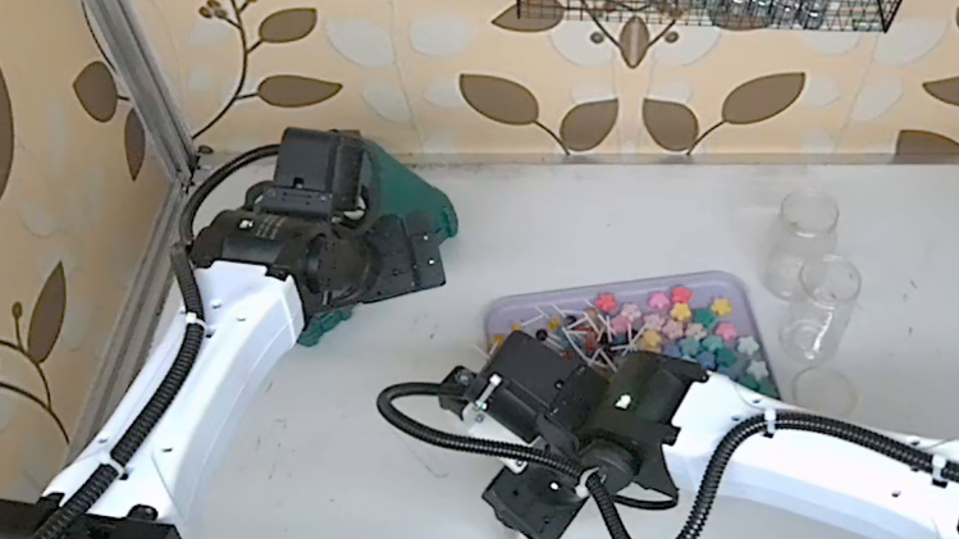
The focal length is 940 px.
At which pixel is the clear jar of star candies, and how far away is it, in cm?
(808, 219), 102.2 cm
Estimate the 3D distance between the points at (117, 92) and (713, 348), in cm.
77.0
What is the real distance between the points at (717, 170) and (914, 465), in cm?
74.3
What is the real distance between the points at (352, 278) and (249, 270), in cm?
14.2
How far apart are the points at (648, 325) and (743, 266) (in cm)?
14.8
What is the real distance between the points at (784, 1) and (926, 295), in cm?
41.1
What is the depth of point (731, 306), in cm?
107.6
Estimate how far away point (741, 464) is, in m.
0.543
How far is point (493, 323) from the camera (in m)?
1.059
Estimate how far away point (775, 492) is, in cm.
54.3
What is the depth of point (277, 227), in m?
0.602
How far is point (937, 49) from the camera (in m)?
1.133
